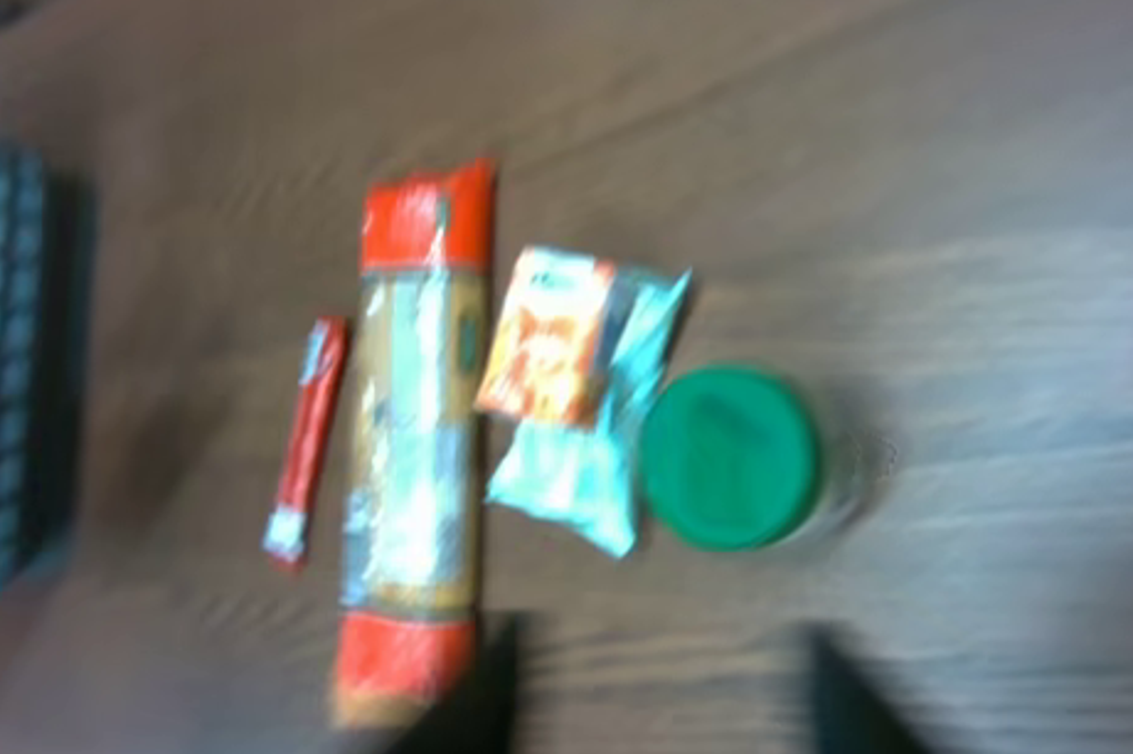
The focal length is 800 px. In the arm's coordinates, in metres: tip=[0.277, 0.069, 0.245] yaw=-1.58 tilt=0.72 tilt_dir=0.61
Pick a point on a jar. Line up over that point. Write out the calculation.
Jar: pixel (752, 474)
Where the gripper would land: (954, 526)
Gap right in the picture ~ -0.054 m
Gap up in the picture ~ 0.021 m
Picture right, in the arm's axes = (cos(yaw), sin(yaw)) = (cos(-1.58), sin(-1.58)) = (-0.009, -1.000)
Picture up, in the arm's axes = (-sin(yaw), cos(yaw)) = (1.000, -0.009)
Move = gap right * picture right + gap up * picture up = -0.054 * (-0.009, -1.000) + 0.021 * (1.000, -0.009) = (0.021, 0.054) m
Target = tip + move = (0.277, 0.069) + (0.021, 0.054) = (0.298, 0.123) m
Distance to move = sqrt(0.021**2 + 0.054**2) = 0.058 m
Lined up to begin with (within 0.02 m)? 0.058 >= 0.02, so no
